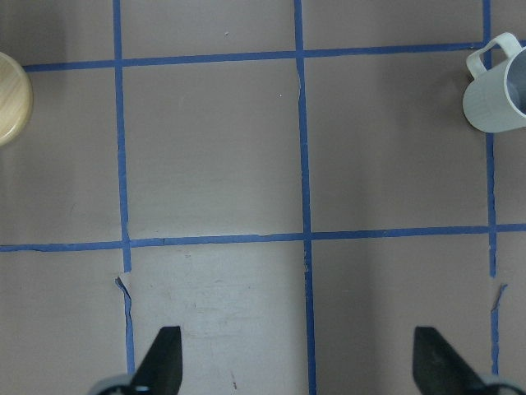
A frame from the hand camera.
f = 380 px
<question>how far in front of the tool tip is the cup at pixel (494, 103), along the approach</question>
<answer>Close to 28.0 cm.</answer>
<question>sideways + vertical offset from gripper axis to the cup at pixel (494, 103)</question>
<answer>It's 24.0 cm to the right and 13.3 cm up in the gripper's frame.</answer>
